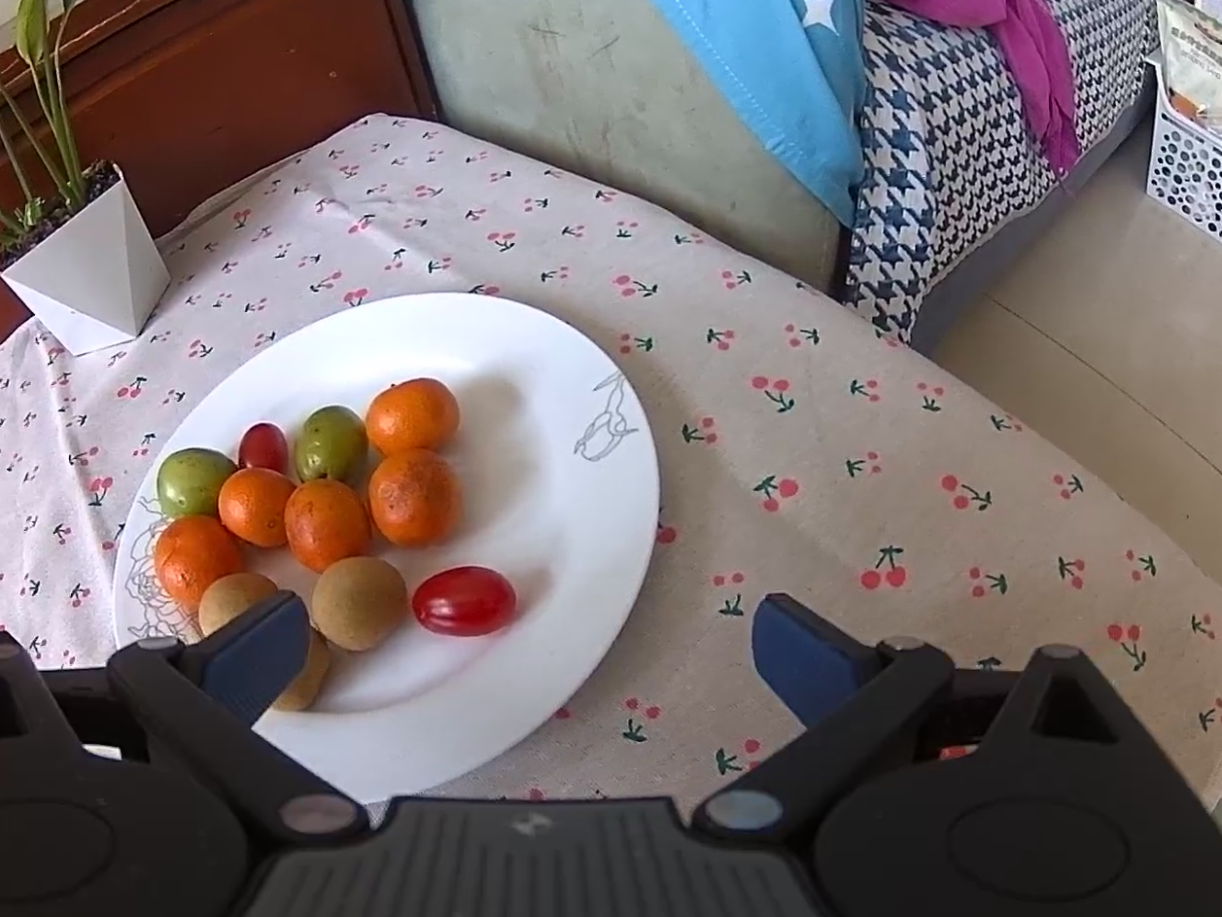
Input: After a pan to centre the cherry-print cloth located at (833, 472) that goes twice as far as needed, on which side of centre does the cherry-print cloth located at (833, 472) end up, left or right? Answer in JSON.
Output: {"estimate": "left"}
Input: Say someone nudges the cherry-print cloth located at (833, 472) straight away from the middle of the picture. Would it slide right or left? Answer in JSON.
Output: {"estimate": "right"}
